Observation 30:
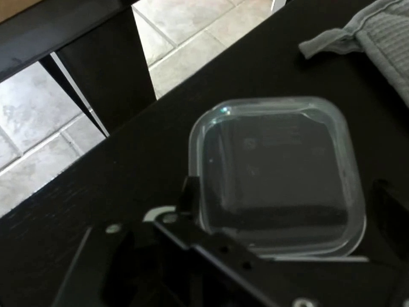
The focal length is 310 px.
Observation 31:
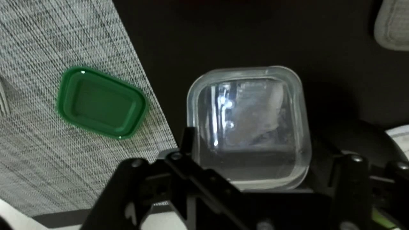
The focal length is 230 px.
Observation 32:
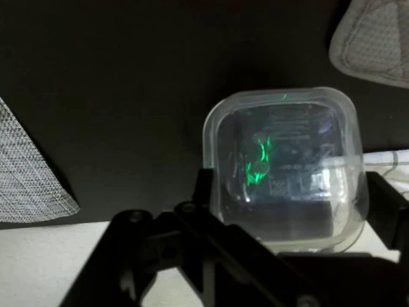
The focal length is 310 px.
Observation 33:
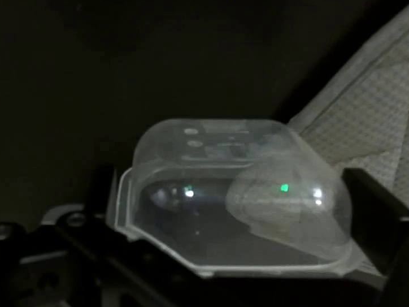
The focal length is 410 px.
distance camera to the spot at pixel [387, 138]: 0.217 m.
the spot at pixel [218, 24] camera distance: 0.169 m.
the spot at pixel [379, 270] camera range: 0.143 m.
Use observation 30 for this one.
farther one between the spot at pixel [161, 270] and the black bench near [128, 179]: The black bench near [128, 179].
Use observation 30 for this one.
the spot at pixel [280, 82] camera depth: 0.201 m.
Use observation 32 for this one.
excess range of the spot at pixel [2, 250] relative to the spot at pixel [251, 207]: 0.273 m.
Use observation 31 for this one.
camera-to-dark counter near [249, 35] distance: 0.218 m.
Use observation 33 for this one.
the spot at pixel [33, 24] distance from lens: 0.156 m.
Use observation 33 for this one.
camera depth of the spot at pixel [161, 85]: 0.186 m.
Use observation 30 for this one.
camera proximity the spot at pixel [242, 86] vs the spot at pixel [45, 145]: The spot at pixel [242, 86].
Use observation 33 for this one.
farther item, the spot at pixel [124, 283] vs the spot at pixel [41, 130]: The spot at pixel [41, 130].
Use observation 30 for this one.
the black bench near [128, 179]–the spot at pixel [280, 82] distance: 0.112 m.
